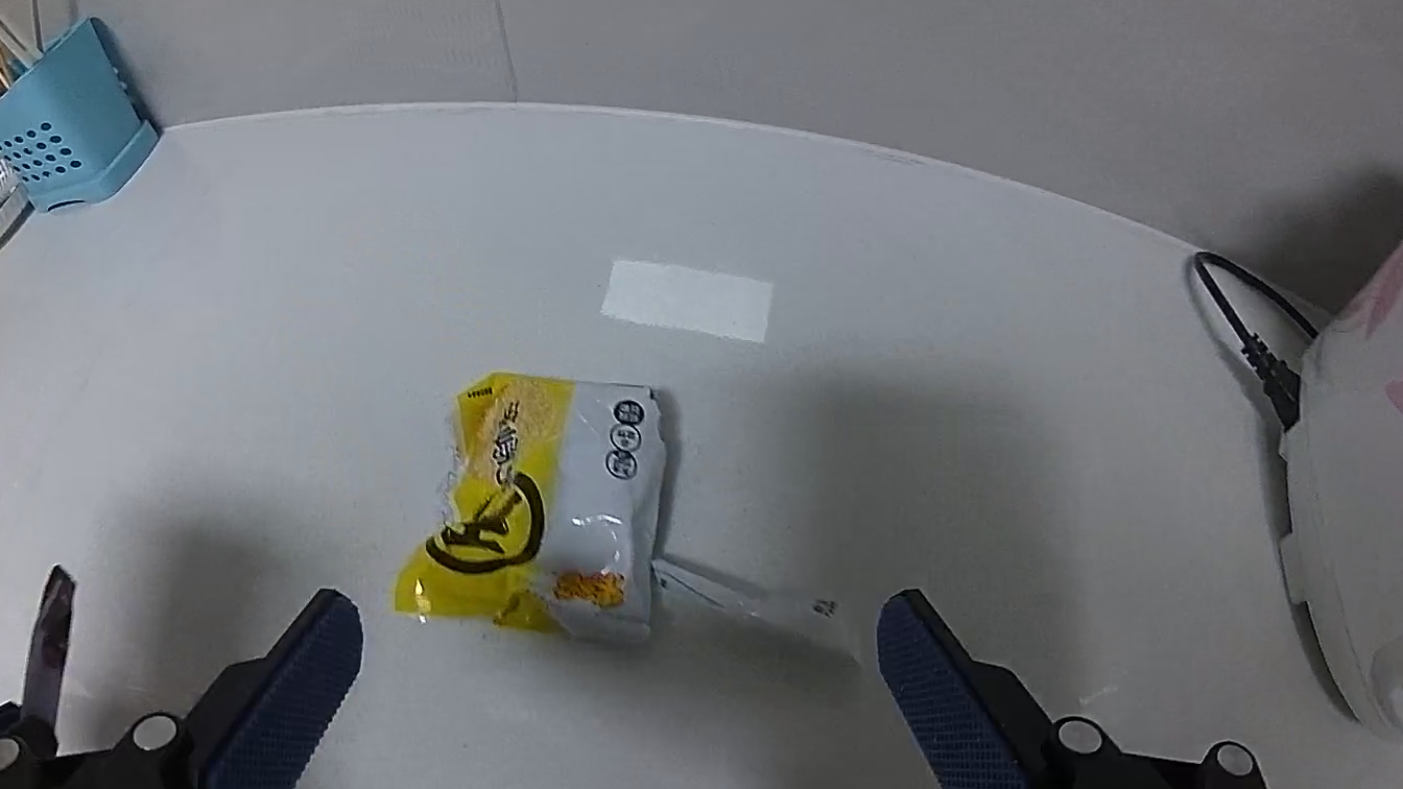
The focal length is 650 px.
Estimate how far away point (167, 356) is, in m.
0.267
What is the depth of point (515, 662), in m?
0.194
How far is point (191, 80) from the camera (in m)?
0.340
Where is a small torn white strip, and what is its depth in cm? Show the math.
Pixel: (647, 294)
Opposite edges: (609, 286), (769, 312)
Size in pixels = sqrt((769 - 609)^2 + (312 - 286)^2) = 162 px
Real size ≈ 6.6 cm
Depth = focal length * real size / size in pixels = 650 * 6.6 / 162 = 26.5 cm
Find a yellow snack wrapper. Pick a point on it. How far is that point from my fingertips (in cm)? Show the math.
Where the fingertips would meet: at (630, 598), depth ≈ 12.9 cm
Yellow snack wrapper: at (548, 530), depth ≈ 18.9 cm
Forward = object depth - fingertip depth = 18.9 - 12.9 = 6.0 cm
Right of the fingertips ≈ -2.4 cm
Down from the fingertips ≈ -0.4 cm
Distance = sqrt(forward^2 + right^2 + down^2) = sqrt(6.0^2 + (-2.4)^2 + (-0.4)^2) = 6.5 cm
